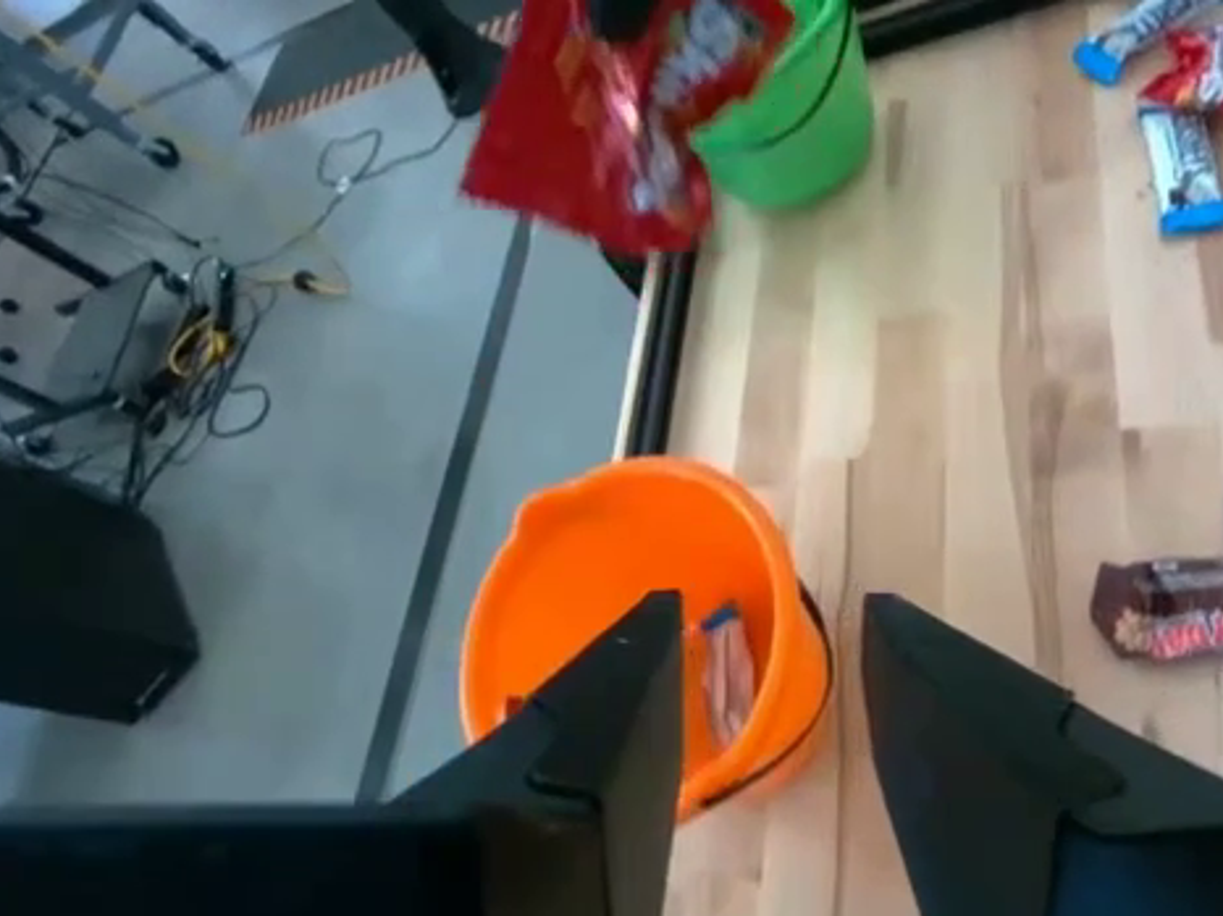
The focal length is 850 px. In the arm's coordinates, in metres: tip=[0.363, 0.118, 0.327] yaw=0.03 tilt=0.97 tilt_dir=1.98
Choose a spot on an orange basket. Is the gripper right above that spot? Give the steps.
Orange basket: pixel (652, 526)
Where the gripper would land: (1092, 869)
Offset right in the image ≈ -0.161 m
Offset up in the image ≈ 0.157 m
Image right, in the arm's axes = (cos(yaw), sin(yaw)) = (cos(0.03), sin(0.03)) = (1.000, 0.030)
Image up, in the arm's axes = (-sin(yaw), cos(yaw)) = (-0.030, 1.000)
Move = offset right × image right + offset up × image up = -0.161 × (1.000, 0.030) + 0.157 × (-0.030, 1.000) = (-0.166, 0.152) m
New position = tip + move = (0.363, 0.118) + (-0.166, 0.152) = (0.197, 0.270) m
Distance to move = √((-0.166)² + 0.152²) = 0.225 m
Lined up (within 0.02 m)? 0.225 ≥ 0.02, so no
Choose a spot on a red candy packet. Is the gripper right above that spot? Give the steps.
Red candy packet: pixel (581, 158)
Where the gripper would land: (1092, 869)
Offset right in the image ≈ -0.057 m
Offset up in the image ≈ 0.145 m
Image right, in the arm's axes = (cos(yaw), sin(yaw)) = (cos(0.03), sin(0.03)) = (1.000, 0.030)
Image up, in the arm's axes = (-sin(yaw), cos(yaw)) = (-0.030, 1.000)
Move = offset right × image right + offset up × image up = -0.057 × (1.000, 0.030) + 0.145 × (-0.030, 1.000) = (-0.061, 0.143) m
New position = tip + move = (0.363, 0.118) + (-0.061, 0.143) = (0.302, 0.261) m
Distance to move = √((-0.061)² + 0.143²) = 0.155 m
Lined up (within 0.02 m)? 0.155 ≥ 0.02, so no
